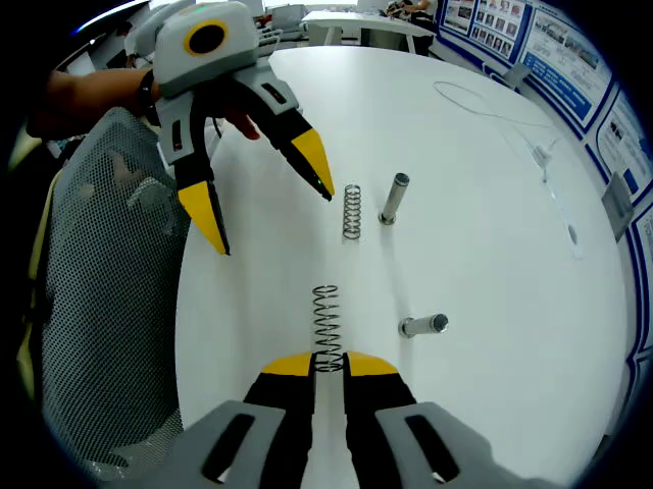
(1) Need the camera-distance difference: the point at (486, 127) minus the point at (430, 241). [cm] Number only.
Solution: 8.8
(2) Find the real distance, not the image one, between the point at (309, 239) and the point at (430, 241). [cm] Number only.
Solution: 11.4
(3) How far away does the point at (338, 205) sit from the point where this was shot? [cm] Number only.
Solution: 20.5
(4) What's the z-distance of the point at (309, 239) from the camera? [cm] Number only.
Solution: 19.2
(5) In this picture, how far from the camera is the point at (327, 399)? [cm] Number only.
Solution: 14.2
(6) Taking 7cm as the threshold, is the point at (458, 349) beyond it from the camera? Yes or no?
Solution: yes
